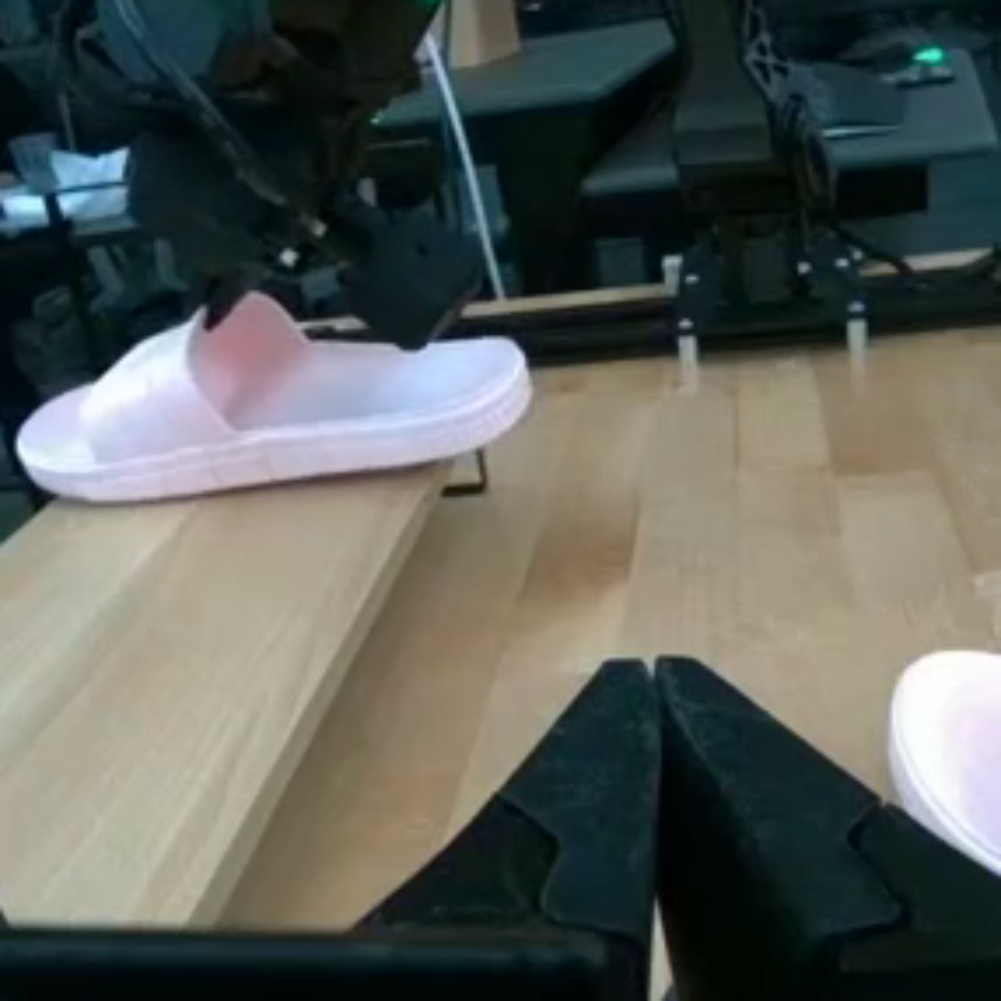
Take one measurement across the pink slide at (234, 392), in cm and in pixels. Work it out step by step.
Actual size ≈ 26.1 cm
Opposite edges: (25, 421), (521, 354)
Apparent size = √((521 - 25)² + (421 - 354)²) = 501 px
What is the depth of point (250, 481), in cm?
53.2
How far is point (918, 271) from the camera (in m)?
0.784
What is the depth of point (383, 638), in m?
0.506
